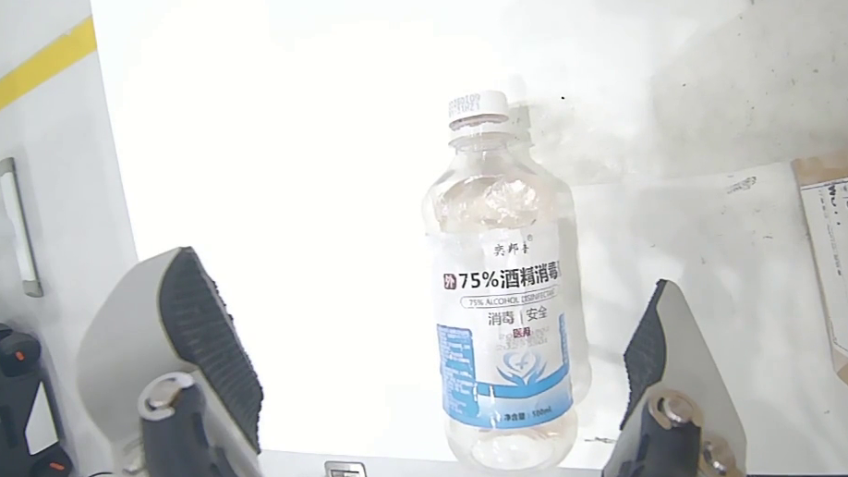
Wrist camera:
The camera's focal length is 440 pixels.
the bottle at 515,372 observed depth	0.194 m
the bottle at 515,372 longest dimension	0.174 m
